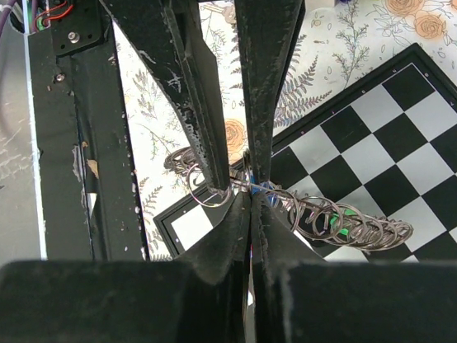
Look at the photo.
Query: Centring the chessboard at <397, 151> horizontally in the frame: does it need to travel right or left?
Result: left
Query: Advancing 6.5 cm: do the gripper fingertips stop short of the chessboard at <397, 151>? (Y/N)
Result: Y
